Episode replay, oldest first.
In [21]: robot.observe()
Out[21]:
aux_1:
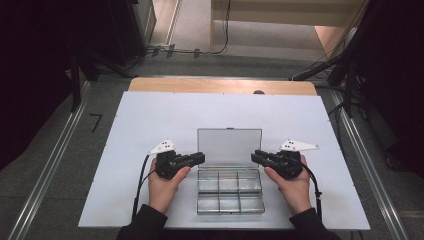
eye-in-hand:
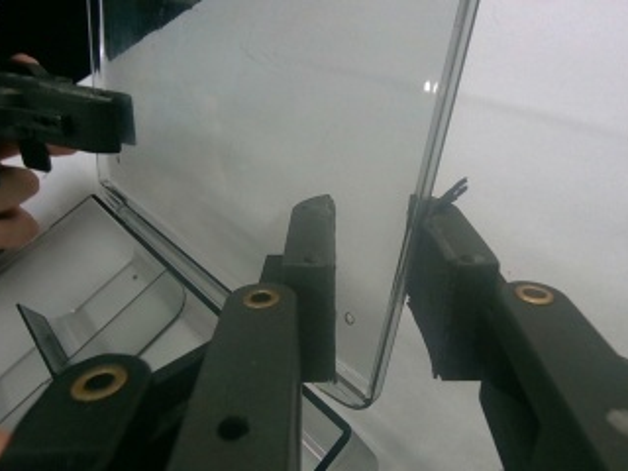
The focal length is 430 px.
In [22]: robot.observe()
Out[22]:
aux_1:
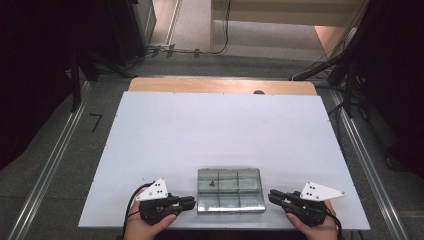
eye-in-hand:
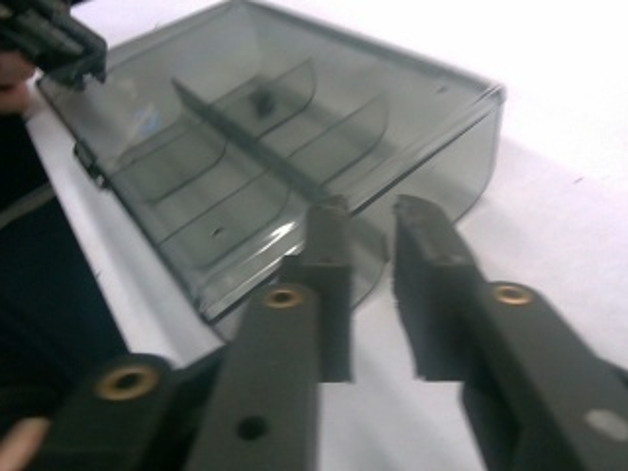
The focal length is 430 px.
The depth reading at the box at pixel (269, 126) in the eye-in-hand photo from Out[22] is 241 mm.
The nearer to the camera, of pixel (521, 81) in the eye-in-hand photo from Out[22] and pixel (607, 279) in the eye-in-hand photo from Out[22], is pixel (607, 279) in the eye-in-hand photo from Out[22].
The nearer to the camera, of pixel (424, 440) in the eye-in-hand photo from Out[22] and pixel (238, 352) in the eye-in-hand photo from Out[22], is pixel (238, 352) in the eye-in-hand photo from Out[22].
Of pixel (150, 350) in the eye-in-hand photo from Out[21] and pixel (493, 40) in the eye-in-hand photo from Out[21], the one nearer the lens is pixel (150, 350) in the eye-in-hand photo from Out[21].
